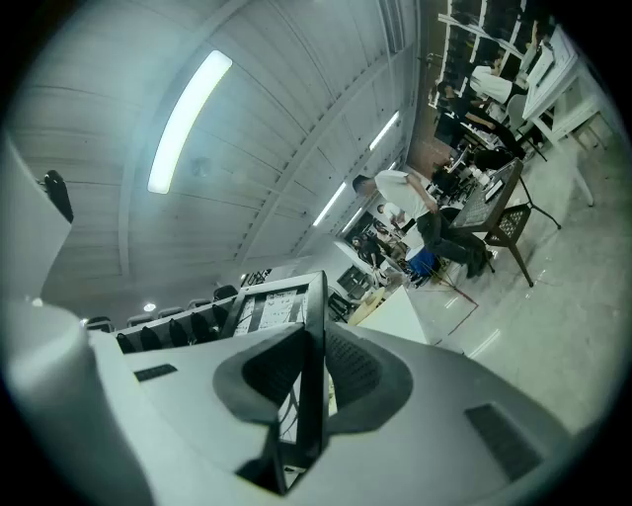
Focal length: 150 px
Input: From the camera's point of view, is the surface at (348,176) or the surface at (430,278) farther away? Reply in plain English.
Output: The surface at (348,176).
Input: What's farther from the viewpoint: the surface at (360,167) or the surface at (261,118)? Reply in plain English.
Output: The surface at (360,167) is farther.
Input: Give the depth of the surface at (320,244) relative to the camera. Reply in plain English.
Output: It's 5.13 m away.
Input: Can you tell how far the surface at (345,134) is from the camera? Reply in plain English.
Output: 2.49 m.
